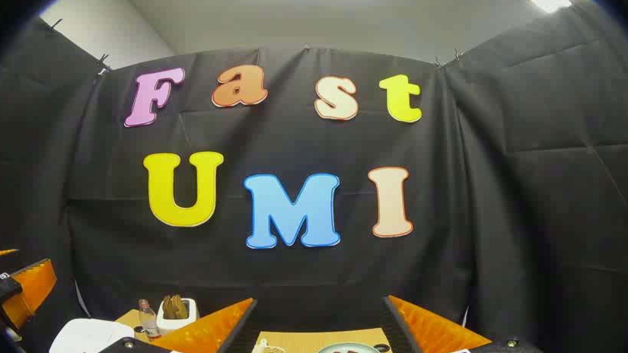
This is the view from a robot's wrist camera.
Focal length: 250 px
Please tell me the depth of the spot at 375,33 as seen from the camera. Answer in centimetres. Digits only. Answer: 191.0
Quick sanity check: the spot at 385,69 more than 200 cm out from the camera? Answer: no
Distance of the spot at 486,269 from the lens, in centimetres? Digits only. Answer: 69.8
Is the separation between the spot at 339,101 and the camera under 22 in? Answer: no
